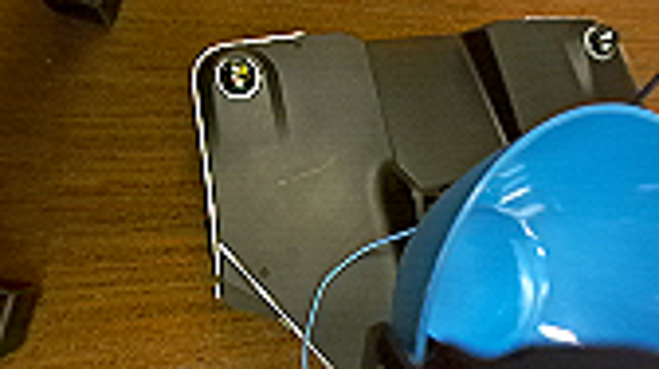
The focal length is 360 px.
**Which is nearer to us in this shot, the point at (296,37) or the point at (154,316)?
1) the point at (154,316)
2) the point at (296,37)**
2)

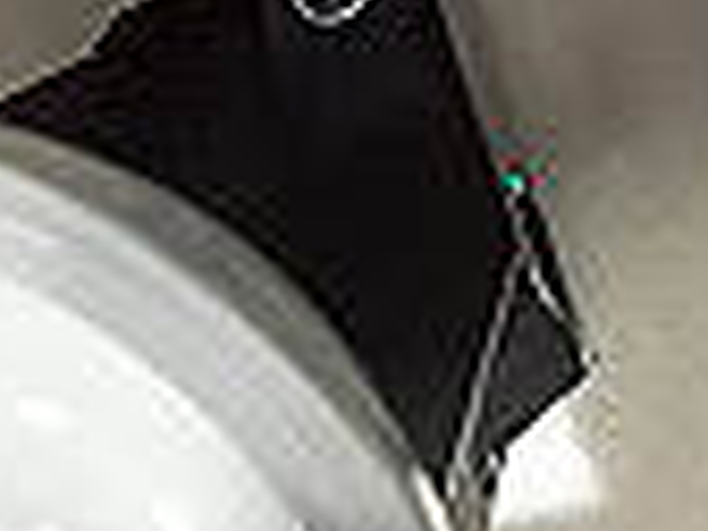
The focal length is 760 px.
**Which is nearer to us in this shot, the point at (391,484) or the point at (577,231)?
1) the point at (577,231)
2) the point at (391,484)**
2)

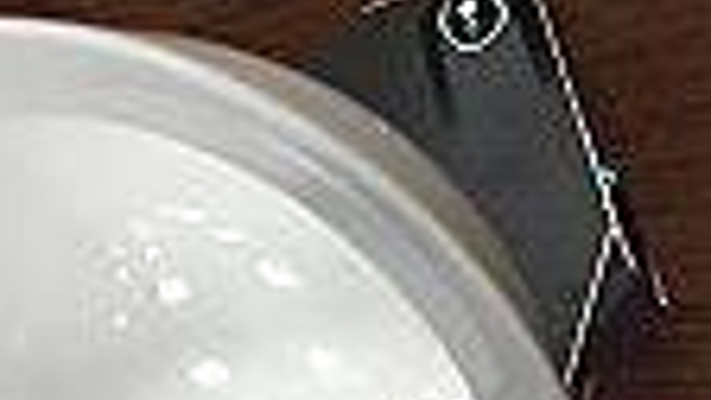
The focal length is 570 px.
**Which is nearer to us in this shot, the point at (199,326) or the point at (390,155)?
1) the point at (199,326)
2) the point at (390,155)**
2)

